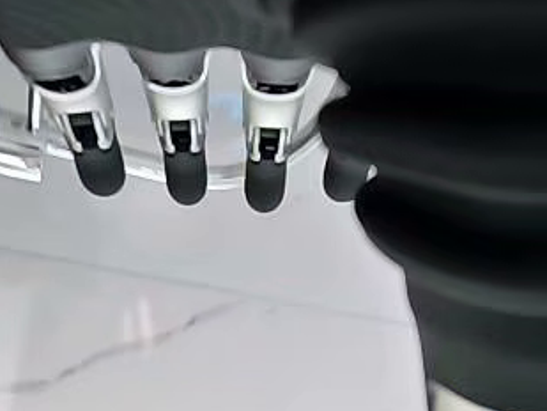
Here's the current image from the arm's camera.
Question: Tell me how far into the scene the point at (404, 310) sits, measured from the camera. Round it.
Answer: 0.63 m

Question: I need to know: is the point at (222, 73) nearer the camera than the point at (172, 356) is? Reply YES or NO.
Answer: YES

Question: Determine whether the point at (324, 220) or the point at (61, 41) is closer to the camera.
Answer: The point at (61, 41)

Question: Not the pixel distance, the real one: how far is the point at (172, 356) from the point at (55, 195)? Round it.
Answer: 0.21 m

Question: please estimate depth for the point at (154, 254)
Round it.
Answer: 0.55 m

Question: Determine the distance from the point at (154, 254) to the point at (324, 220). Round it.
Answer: 0.18 m

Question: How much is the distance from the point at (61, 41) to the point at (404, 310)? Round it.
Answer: 0.59 m

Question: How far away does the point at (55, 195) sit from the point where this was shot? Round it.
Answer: 0.51 m

